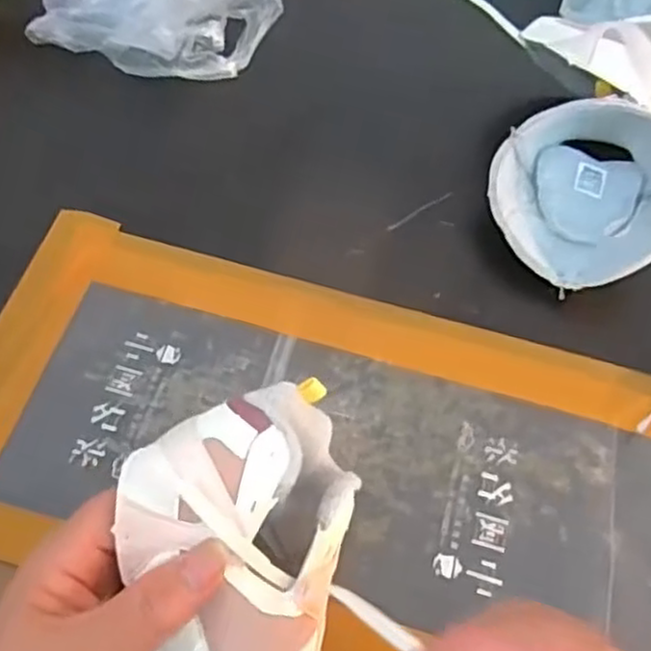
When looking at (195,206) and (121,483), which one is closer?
(121,483)

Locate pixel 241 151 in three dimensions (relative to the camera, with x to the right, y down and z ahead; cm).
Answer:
(-7.4, -15.1, 61.9)

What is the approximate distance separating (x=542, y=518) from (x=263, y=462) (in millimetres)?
171

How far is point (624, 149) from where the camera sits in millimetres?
501

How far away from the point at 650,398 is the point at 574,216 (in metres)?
0.129

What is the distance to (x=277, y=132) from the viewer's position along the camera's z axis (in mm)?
628

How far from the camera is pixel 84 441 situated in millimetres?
373

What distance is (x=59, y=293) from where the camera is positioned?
0.422 m

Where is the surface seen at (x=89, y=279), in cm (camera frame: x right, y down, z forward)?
(-14.6, -2.8, 43.0)

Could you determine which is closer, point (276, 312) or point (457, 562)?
point (457, 562)

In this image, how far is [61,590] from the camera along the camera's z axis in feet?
0.843

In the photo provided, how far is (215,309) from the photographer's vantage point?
0.430 metres

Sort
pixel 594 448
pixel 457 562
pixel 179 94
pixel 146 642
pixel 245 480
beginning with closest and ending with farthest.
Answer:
pixel 146 642 < pixel 245 480 < pixel 457 562 < pixel 594 448 < pixel 179 94

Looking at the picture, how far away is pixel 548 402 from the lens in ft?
1.376

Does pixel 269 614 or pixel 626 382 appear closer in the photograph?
pixel 269 614

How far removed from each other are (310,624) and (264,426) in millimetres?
86

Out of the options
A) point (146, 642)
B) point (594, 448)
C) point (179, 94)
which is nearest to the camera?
point (146, 642)

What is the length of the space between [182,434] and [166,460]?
16 millimetres

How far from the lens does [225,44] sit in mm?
569

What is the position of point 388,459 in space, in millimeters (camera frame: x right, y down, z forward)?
(33, 72, 387)

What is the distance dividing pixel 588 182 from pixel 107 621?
1.326 feet

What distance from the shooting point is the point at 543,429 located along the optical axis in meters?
0.408

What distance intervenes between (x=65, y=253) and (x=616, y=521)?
34.9 cm
